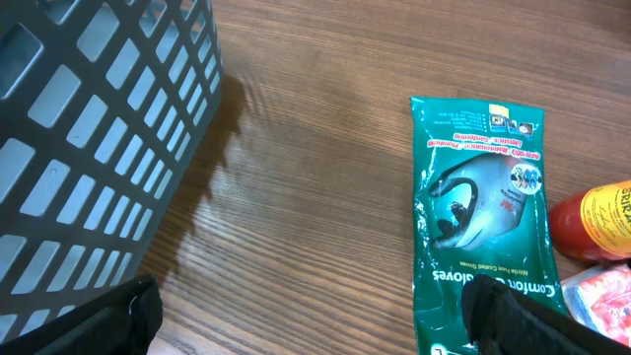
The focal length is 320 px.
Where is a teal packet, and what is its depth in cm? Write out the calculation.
Pixel: (480, 211)
Opposite edges: (415, 226), (546, 222)
Apparent size = √((546 - 415)² + (226 - 222)²) = 131 px
Real size ≈ 12.3 cm
Depth = focal length · real size / apparent size = 320 · 12.3 / 131 = 30.0 cm
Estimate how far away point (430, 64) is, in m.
0.377
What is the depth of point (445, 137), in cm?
32.0
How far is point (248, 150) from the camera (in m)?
0.337
